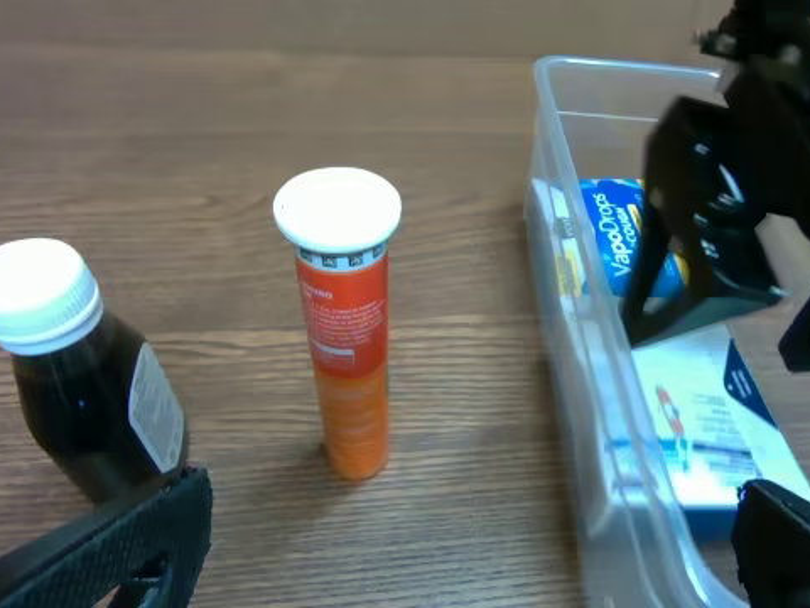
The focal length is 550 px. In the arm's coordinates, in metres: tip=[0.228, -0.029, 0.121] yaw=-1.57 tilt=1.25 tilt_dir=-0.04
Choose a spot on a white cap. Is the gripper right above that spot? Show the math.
White cap: at (27, 286)
Where the gripper would land: below the image
Offset right in the image ≈ -0.119 m
Offset up in the image ≈ 0.066 m
Image right, in the arm's axes = (cos(yaw), sin(yaw)) = (cos(-1.57), sin(-1.57)) = (0.001, -1.000)
Image up, in the arm's axes = (-sin(yaw), cos(yaw)) = (1.000, 0.001)
Move = offset right × image right + offset up × image up = -0.119 × (0.001, -1.000) + 0.066 × (1.000, 0.001) = (0.066, 0.119) m
New position = tip + move = (0.228, -0.029) + (0.066, 0.119) = (0.294, 0.090) m
Distance to move = √(0.066² + 0.119²) = 0.136 m
Lined up (within 0.02 m)? 0.136 ≥ 0.02, so no
